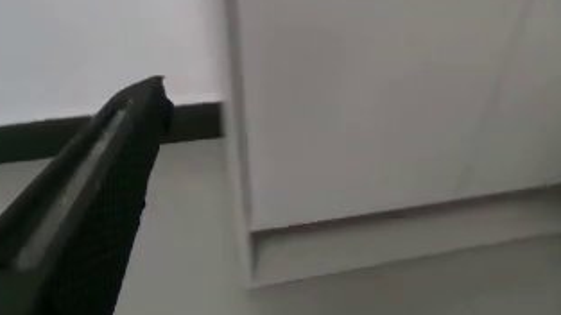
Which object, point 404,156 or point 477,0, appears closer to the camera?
point 477,0

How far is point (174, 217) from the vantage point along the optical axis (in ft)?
2.658

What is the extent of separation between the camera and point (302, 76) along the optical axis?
0.496m

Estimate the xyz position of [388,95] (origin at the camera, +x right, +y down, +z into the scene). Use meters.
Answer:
(0.101, -0.059, 0.538)

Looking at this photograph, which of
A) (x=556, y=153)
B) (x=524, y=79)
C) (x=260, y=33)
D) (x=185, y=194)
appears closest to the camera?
(x=260, y=33)

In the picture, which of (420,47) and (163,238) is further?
(163,238)

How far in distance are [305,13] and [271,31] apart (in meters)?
0.030

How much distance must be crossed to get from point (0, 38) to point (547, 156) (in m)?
0.679

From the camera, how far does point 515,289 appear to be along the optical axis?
752mm

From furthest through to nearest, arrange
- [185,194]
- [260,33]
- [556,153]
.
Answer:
1. [185,194]
2. [556,153]
3. [260,33]

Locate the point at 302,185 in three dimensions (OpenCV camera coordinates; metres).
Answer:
(0.023, 0.029, 0.617)

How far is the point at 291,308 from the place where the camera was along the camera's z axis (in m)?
0.739

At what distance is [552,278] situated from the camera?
760 mm

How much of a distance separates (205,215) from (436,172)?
328 millimetres

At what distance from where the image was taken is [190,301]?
74.3cm

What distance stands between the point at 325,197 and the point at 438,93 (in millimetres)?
177

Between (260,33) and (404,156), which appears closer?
(260,33)

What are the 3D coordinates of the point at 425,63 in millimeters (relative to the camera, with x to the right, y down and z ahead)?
(132, -86, 513)

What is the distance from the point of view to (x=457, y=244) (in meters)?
0.787

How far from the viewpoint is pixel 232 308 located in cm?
73.9

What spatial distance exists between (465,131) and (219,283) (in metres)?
0.366

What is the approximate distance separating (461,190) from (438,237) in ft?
0.413

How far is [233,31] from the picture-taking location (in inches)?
17.51
